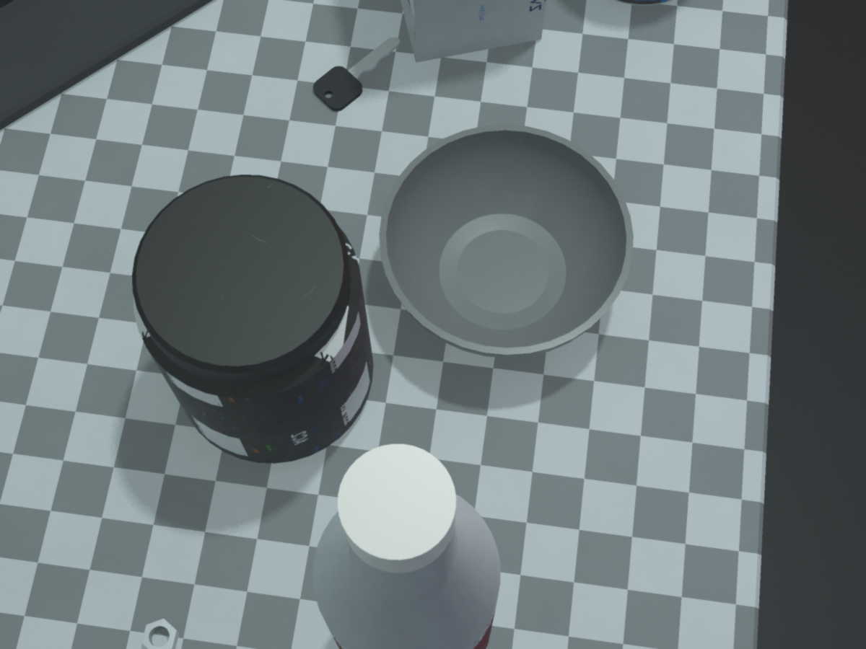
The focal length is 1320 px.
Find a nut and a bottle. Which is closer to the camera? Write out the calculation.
Nut: at (156, 627), depth ≈ 54.6 cm
Bottle: at (405, 558), depth ≈ 32.9 cm
Comparison: 32.9 < 54.6
Closer to the camera: bottle
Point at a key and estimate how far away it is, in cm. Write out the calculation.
Location: (348, 80)
Edges: (321, 101), (398, 39)
Span in the image = √((398 - 321)² + (101 - 39)²) = 99 px
Real span ≈ 5.1 cm
Depth = focal length · real span / span in the image = 1320 · 5.1 / 99 = 68.0 cm
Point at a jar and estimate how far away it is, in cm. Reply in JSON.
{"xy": [255, 316], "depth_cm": 47.8}
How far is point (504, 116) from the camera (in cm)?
64.0
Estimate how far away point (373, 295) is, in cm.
60.6
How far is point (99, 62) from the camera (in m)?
0.645
